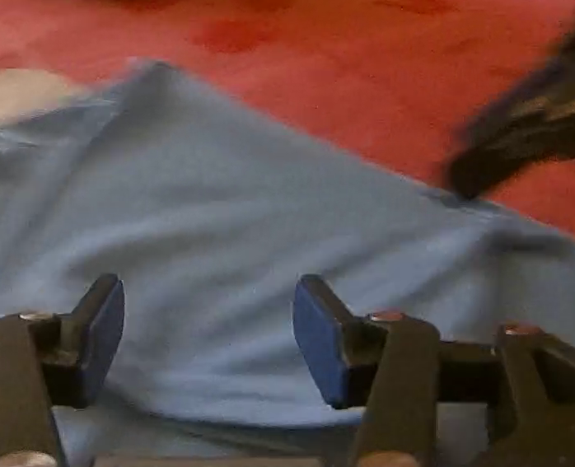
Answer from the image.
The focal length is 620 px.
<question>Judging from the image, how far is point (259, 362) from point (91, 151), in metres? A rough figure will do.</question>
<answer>Close to 0.12 metres.</answer>
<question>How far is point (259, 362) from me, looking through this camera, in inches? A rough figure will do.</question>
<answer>I'd say 7 inches.</answer>
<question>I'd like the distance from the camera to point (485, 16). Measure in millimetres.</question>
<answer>About 393 millimetres.</answer>
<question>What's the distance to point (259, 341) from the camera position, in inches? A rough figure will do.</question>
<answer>I'd say 8 inches.</answer>
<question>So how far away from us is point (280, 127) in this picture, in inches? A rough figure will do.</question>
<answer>11 inches, roughly.</answer>
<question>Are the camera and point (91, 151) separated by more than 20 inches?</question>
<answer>no</answer>
